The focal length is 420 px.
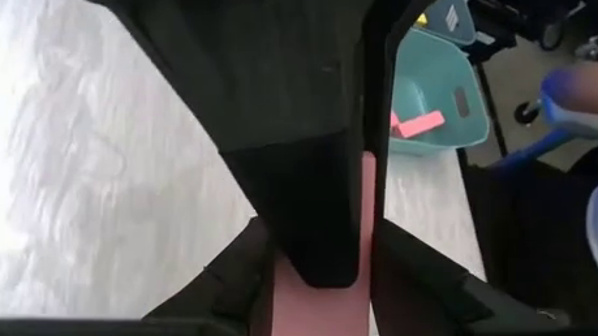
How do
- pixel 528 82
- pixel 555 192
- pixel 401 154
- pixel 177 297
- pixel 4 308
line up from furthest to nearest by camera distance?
pixel 528 82 > pixel 555 192 > pixel 401 154 > pixel 4 308 > pixel 177 297

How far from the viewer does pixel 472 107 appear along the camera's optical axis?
411 millimetres

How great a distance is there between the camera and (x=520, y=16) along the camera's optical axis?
2.206 feet

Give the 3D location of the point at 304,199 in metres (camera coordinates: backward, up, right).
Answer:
(-0.082, -0.006, 0.001)

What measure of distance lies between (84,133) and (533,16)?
2.220ft

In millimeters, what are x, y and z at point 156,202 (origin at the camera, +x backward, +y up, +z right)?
(-263, -22, -91)

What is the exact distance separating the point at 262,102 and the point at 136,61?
0.25 meters

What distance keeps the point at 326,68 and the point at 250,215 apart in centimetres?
23.7

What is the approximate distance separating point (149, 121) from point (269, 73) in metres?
0.23

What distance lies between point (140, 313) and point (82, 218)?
64mm

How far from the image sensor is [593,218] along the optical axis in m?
0.75

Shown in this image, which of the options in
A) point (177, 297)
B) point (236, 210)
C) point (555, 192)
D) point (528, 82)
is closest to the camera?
point (177, 297)

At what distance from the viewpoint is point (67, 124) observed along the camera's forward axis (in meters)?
0.25

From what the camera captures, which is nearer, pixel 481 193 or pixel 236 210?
pixel 236 210

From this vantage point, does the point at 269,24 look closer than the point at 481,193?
Yes

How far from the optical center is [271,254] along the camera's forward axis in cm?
8.8

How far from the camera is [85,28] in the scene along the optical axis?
0.907 ft

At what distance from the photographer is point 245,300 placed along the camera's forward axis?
0.07 m

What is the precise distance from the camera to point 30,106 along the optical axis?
239mm

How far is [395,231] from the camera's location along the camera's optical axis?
0.10m

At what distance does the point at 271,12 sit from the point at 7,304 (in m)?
0.22

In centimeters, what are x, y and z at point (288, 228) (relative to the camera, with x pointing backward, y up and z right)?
(-8.6, -1.2, -0.2)

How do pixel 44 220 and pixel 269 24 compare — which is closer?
pixel 269 24
